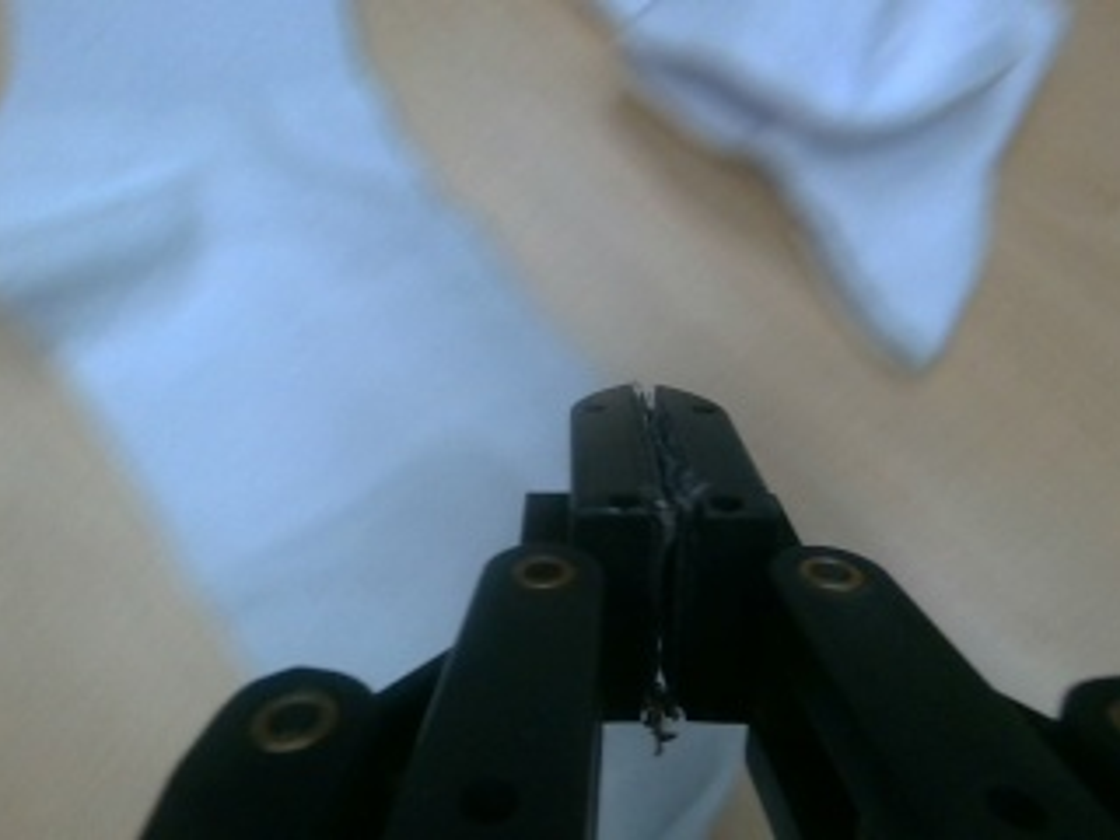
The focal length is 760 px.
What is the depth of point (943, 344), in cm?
15.7
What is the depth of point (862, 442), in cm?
15.1
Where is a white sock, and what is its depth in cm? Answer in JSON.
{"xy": [285, 327], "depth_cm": 14.5}
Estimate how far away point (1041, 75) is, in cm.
17.8
